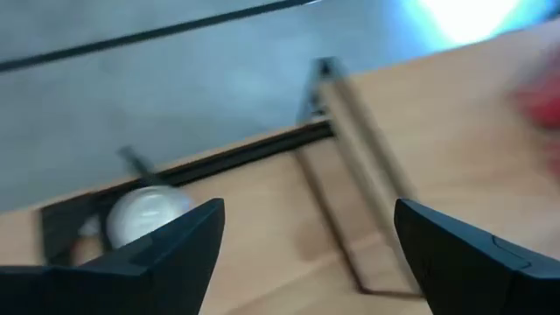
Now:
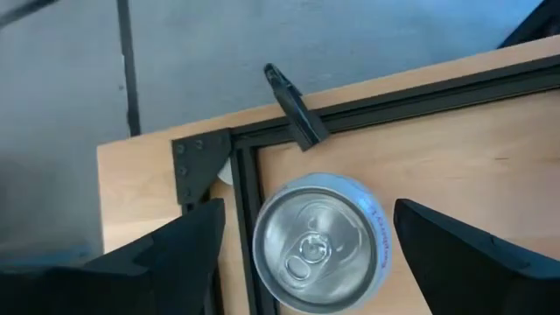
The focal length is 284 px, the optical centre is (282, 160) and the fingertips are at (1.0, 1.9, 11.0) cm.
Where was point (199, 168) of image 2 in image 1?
[62, 227]
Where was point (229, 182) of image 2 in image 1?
[91, 234]
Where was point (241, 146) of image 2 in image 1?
[102, 205]
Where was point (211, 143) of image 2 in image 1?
[73, 207]
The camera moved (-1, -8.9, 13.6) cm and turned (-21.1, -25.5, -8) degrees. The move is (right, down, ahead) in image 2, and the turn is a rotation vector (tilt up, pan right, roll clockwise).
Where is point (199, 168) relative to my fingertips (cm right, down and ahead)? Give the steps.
Match in image 1: (62, 227)
Lens distortion: small
Without the rotation = (62, 227) rotated by (21.1, 25.5, 8) degrees = (222, 100)
Shift in y = 100 - 168 = -68 px
Pixels from centre = 100 - 160 = -60 px
Depth = (focal length · move down - pixels from centre · move ahead) / shift = (284 · (-8.9) - (-60) · 13.6) / (-68) = (-2527.6 - (-816)) / (-68) = -1711.6 / (-68) = 25.2 cm
Right of the camera = (x - centre x) · depth / focal length = (199 - 282) · 25.2 / 284 = -7.4 cm
Down from the camera = (y - centre y) · depth / focal length = (168 - 160) · 25.2 / 284 = 0.7 cm
From the fingertips = (right, down, depth) - fingertips = (-7.4, 0.7, 25.2) - (1.0, 1.9, 11.0) = (-8.4, -1.2, 14.2) cm
Between the fingers? no
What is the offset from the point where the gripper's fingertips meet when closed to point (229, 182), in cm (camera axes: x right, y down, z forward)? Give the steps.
Match in image 1: (91, 234)
Lens distortion: small
Without the rotation = (91, 234) rotated by (21.1, 25.5, 8) degrees = (242, 109)
Shift in y = 109 - 182 = -73 px
Pixels from centre = 109 - 160 = -51 px
Depth = (focal length · move down - pixels from centre · move ahead) / shift = (284 · (-8.9) - (-51) · 13.6) / (-73) = (-2527.6 - (-693.6)) / (-73) = -1834 / (-73) = 25.1 cm
Right of the camera = (x - centre x) · depth / focal length = (229 - 282) · 25.1 / 284 = -4.7 cm
Down from the camera = (y - centre y) · depth / focal length = (182 - 160) · 25.1 / 284 = 1.9 cm
From the fingertips = (right, down, depth) - fingertips = (-4.7, 1.9, 25.1) - (1.0, 1.9, 11.0) = (-5.7, 0.0, 14.1) cm
Between the fingers? no
